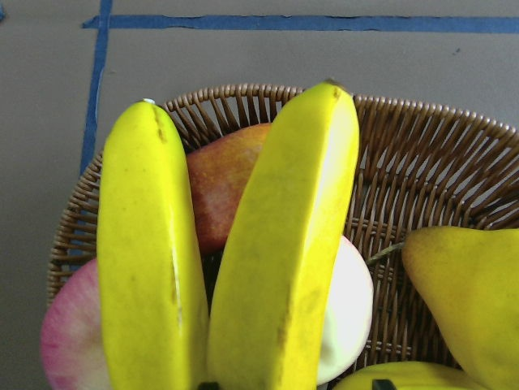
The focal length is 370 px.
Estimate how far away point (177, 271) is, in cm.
14.6
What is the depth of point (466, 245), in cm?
18.2
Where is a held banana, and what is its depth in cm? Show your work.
Position in the image: (284, 244)
Edges: (232, 228), (338, 248)
Apparent size = √((338 − 232)² + (248 − 228)²) = 108 px
Physical size ≈ 4.0 cm
Distance from the camera = focal length × physical size / apparent size = 370 × 4.0 / 108 = 13.7 cm
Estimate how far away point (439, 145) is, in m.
0.204
